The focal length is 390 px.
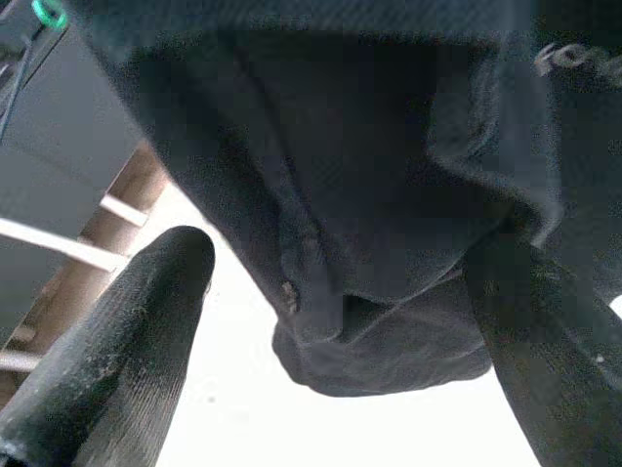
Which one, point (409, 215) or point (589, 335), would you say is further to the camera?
point (409, 215)

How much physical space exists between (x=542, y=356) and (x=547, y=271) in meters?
0.02

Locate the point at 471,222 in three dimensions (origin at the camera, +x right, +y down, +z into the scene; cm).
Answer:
(3.6, -0.2, 8.8)

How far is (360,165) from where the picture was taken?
8.1cm

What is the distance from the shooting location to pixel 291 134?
0.08 m

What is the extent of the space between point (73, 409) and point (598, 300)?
8.4 centimetres

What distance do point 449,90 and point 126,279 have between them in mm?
64

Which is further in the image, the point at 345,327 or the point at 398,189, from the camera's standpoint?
the point at 345,327

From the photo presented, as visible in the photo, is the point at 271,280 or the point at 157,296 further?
the point at 271,280

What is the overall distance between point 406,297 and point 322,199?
0.03 meters

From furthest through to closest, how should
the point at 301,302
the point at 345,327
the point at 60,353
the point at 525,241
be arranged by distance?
the point at 345,327 → the point at 301,302 → the point at 525,241 → the point at 60,353

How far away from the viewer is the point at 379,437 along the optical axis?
0.68 metres

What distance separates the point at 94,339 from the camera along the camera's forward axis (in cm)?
5.9

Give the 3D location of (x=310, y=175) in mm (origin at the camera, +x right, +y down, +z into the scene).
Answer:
(0, -12, 83)

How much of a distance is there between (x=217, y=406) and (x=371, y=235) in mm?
872

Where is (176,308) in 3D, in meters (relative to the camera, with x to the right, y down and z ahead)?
(-0.026, 0.014, 0.074)

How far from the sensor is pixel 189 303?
8.1 cm

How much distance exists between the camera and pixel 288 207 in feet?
0.30

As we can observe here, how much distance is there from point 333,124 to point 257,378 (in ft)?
2.73

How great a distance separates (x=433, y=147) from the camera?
0.218 ft

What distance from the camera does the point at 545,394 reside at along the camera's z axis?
64mm

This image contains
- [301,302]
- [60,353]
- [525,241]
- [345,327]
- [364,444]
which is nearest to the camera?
[60,353]

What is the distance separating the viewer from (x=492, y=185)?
7.4cm
